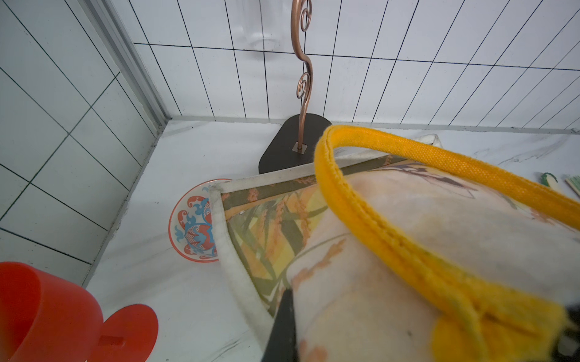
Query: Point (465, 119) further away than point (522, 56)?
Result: Yes
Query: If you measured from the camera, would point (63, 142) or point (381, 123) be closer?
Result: Should be point (63, 142).
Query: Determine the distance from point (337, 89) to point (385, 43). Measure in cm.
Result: Best guess: 11.3 centimeters.
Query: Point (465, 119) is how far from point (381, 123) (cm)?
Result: About 21.2 centimeters apart.
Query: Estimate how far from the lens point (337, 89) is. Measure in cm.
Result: The depth is 44.7 centimeters.
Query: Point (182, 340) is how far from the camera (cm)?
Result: 25.8 centimeters or so.
